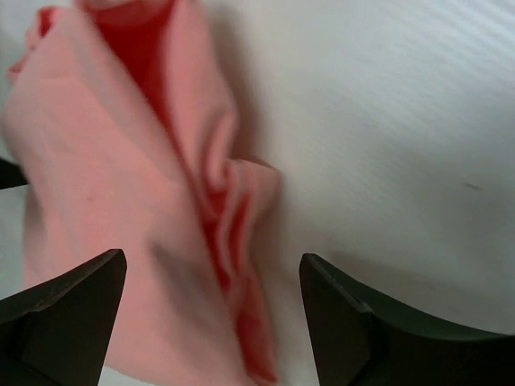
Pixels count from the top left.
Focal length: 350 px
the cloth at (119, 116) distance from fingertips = 8.4 centimetres.
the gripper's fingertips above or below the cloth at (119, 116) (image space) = Below.
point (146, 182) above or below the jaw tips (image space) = Above.
